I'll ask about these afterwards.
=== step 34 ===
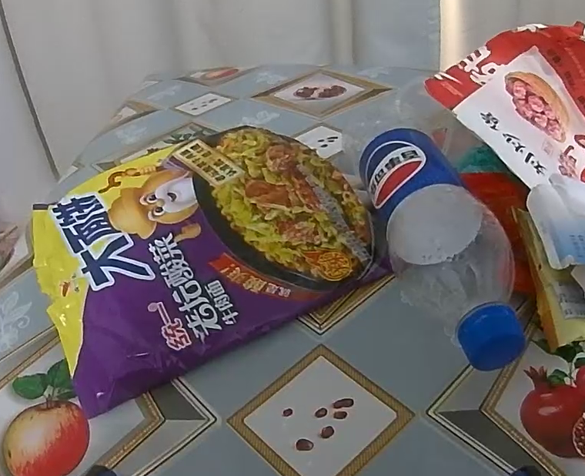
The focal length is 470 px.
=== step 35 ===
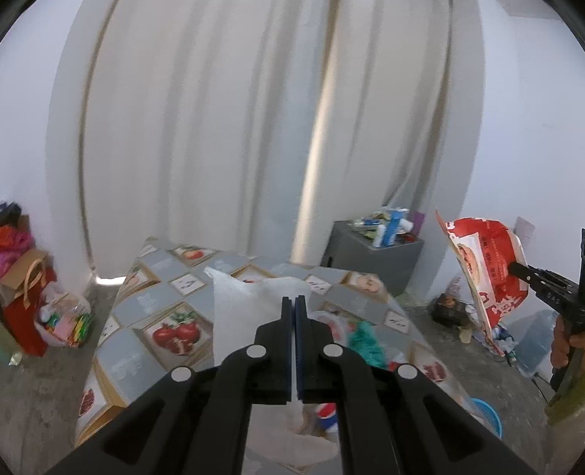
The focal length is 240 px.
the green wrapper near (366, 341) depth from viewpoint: 33.0 cm.
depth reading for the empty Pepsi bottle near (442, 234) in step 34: 25.0 cm.
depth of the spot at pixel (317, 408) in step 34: 21.6 cm.
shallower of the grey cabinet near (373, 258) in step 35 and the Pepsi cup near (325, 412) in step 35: The Pepsi cup.
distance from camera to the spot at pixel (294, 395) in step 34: 22.3 cm.
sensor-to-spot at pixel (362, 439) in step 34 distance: 20.0 cm.
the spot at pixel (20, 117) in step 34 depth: 114.5 cm.
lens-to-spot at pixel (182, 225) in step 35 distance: 104.8 cm.
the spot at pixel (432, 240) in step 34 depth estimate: 25.2 cm.
